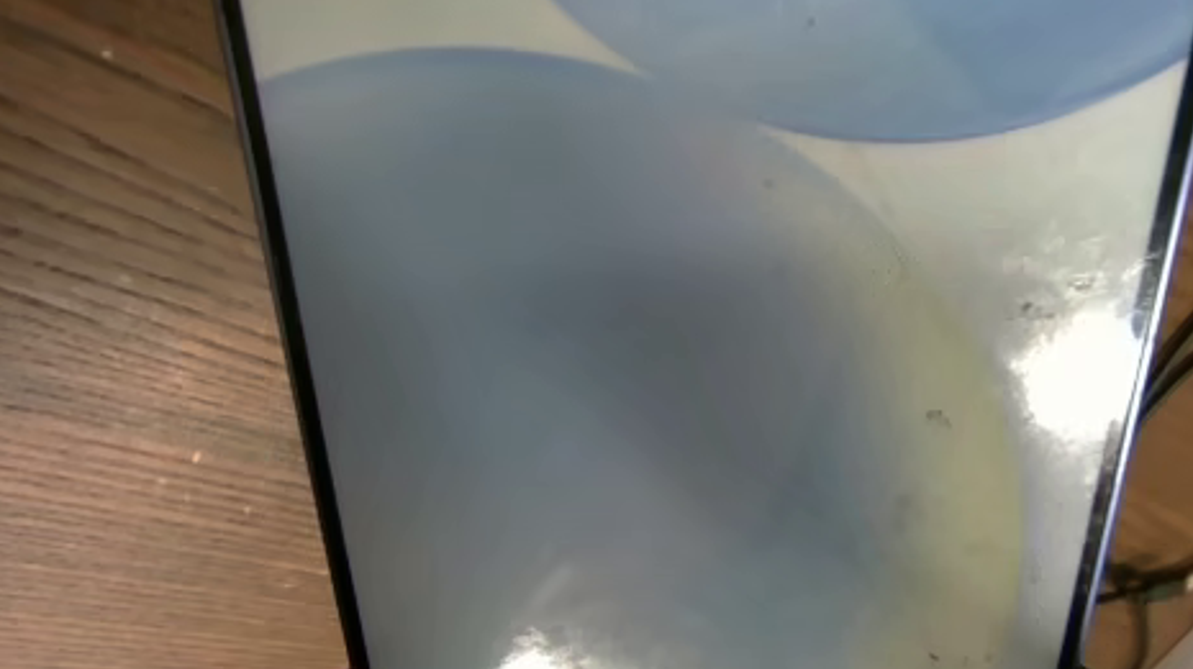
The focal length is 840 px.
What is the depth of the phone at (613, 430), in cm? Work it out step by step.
Actual size ≈ 7.5 cm
Opposite edges: (304, 430), (1130, 430)
Apparent size = 1130 - 304 = 826 px
Depth = focal length · actual size / apparent size = 840 · 7.5 / 826 = 7.6 cm
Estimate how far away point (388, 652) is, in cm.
8.8
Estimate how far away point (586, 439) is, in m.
0.078
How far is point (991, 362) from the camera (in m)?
0.073
